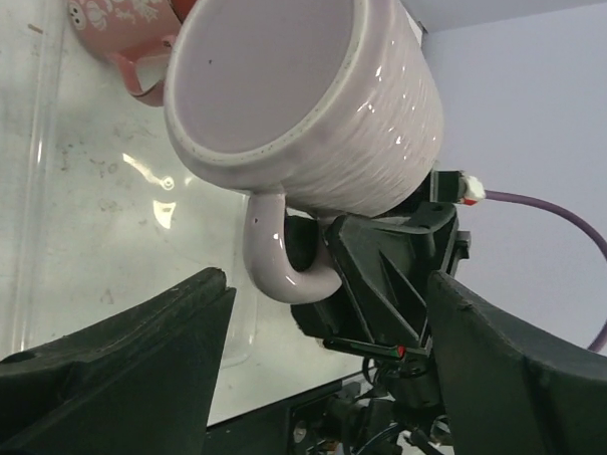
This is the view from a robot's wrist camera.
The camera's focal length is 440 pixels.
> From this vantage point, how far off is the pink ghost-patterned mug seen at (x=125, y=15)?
12 inches.
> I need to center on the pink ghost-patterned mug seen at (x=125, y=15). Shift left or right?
Left.
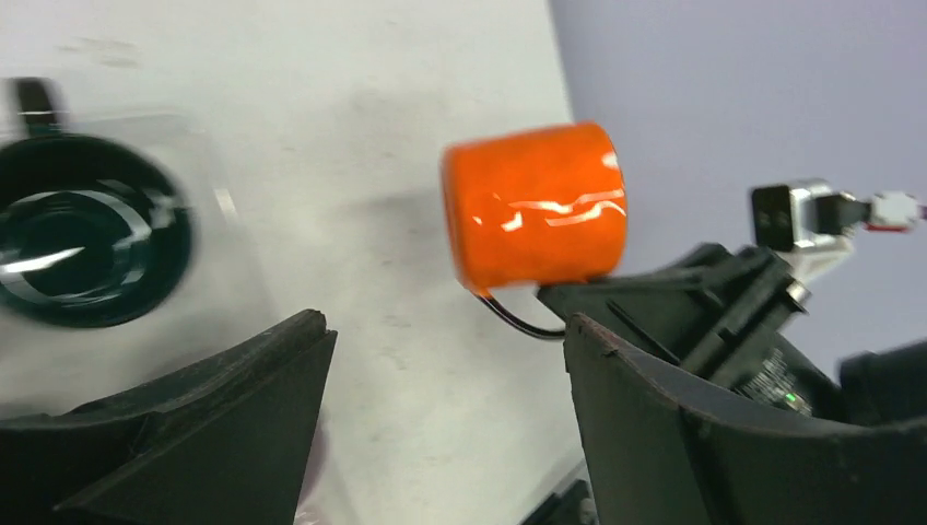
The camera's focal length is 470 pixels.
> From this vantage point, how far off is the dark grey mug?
9 inches.
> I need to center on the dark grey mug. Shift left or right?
Left.
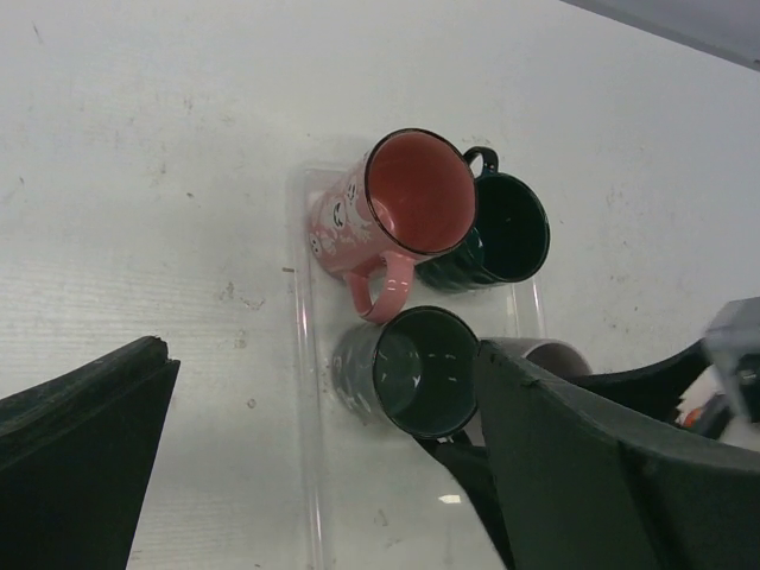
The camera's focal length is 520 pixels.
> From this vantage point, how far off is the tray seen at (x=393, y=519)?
17 inches.
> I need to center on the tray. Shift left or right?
Right.
